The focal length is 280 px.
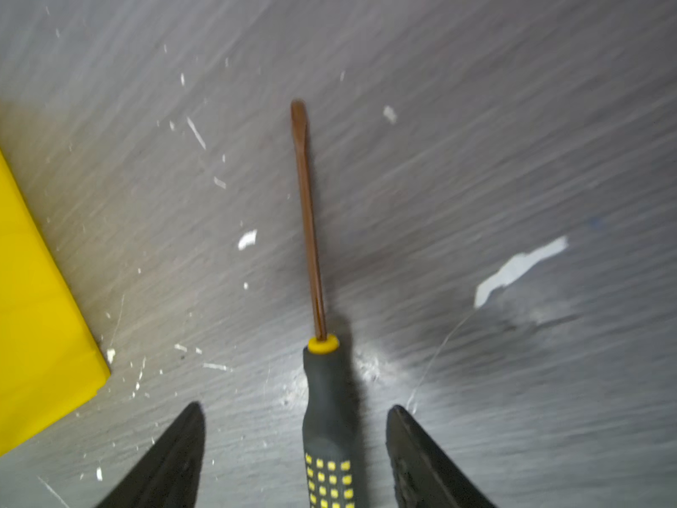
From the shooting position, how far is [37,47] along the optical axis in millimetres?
143

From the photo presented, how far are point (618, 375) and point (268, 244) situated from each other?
0.439 feet

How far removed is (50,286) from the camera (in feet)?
0.54

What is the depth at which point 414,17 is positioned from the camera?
0.10 meters

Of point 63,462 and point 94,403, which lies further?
point 63,462

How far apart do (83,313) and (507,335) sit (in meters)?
0.25

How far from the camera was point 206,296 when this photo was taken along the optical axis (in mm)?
146

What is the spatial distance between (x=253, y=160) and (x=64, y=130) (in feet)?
0.43

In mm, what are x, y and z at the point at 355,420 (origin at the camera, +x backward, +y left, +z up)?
(-126, -7, -68)

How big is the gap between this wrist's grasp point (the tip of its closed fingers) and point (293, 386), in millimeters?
51

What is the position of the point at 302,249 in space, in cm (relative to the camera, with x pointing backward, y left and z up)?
(-12.6, 1.7, 0.2)

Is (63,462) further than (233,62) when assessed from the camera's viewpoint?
Yes

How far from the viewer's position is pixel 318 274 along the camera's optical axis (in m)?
0.12

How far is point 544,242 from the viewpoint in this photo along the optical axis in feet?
0.34

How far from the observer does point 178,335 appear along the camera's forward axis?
0.513 feet

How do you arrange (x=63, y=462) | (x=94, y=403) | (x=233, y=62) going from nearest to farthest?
1. (x=233, y=62)
2. (x=94, y=403)
3. (x=63, y=462)

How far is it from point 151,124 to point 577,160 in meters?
0.18

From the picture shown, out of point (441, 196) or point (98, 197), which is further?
point (98, 197)

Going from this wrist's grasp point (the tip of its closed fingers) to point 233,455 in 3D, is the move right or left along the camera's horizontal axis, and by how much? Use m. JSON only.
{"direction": "left", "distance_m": 0.050}

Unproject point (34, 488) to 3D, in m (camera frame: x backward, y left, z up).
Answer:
(-0.254, 0.309, -0.224)

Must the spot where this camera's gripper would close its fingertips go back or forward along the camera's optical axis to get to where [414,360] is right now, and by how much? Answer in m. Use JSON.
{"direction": "forward", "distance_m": 0.030}

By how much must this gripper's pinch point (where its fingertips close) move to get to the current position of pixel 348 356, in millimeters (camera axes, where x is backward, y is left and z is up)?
(-38, -17, 6)

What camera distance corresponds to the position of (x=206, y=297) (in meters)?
0.14

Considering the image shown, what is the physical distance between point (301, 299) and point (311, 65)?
0.300 feet

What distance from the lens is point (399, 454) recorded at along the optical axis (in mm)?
85

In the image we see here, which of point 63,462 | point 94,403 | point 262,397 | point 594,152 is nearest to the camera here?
point 594,152

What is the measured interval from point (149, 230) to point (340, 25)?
0.13 meters
